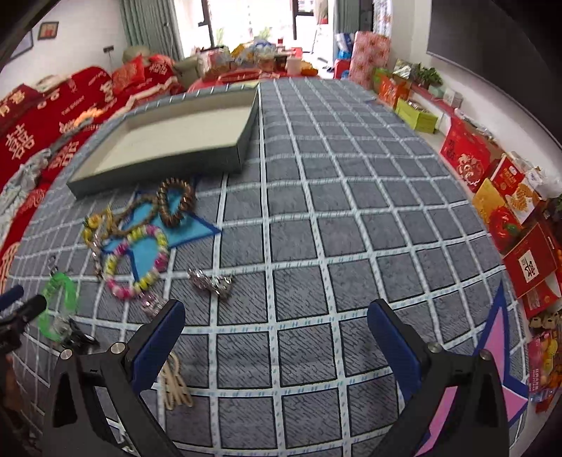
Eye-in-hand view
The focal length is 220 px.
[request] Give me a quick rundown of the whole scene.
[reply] A table with a dark grey and white checked cloth holds a shallow tray and a scatter of small items that look like bracelets and trinkets. Two dark gripper fingers reach in from the bottom edge. Around the table there's red patterned fabric on the left, a window at the back and a pile of colourful, mostly red packages on the right.
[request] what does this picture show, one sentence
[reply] It shows a gripper over a checked tablecloth with a tray and some bracelet-like trinkets on it, in a cluttered room with lots of red items.
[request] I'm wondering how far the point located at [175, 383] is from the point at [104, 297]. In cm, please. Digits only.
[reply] 10
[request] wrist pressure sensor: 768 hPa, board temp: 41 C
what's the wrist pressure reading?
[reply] The wrist pressure sensor reads 768 hPa.
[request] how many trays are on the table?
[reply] There is one tray on the table.
